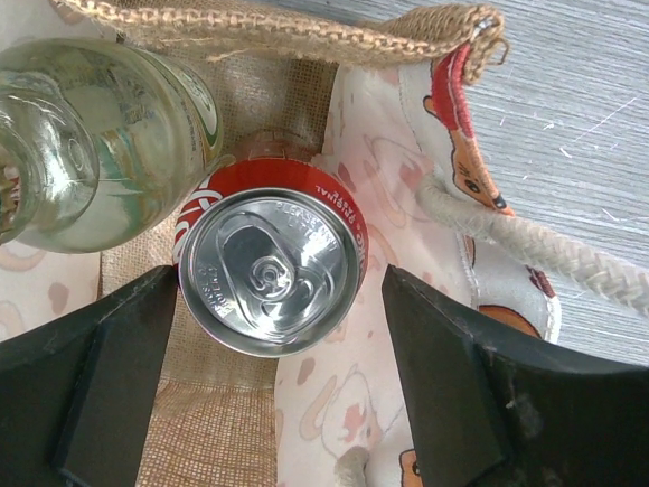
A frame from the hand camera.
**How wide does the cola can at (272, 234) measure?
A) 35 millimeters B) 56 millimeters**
B

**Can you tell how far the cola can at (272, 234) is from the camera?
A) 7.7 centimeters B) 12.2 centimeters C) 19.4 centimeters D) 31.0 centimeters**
B

